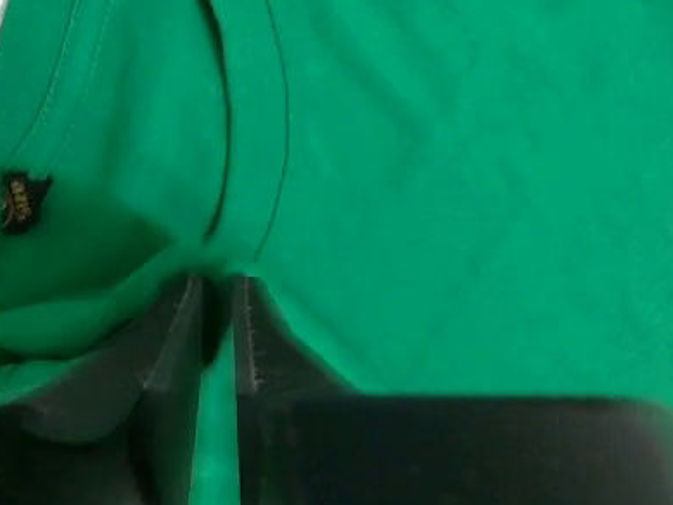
- i need the depth for the spot at pixel (433, 294)
Measure in centimetres. Reply in plain English.
- The spot at pixel (433, 294) appears at a camera distance of 26.2 cm.
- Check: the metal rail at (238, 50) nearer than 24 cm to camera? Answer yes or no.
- I can't tell, because I don't see any metal rail.
- Where in the image can you see the neckband?
- (246, 87)
- What's the depth to the spot at pixel (26, 121) (centimetres)? Reply in plain English.
- The range from the camera to the spot at pixel (26, 121) is 15.4 cm.
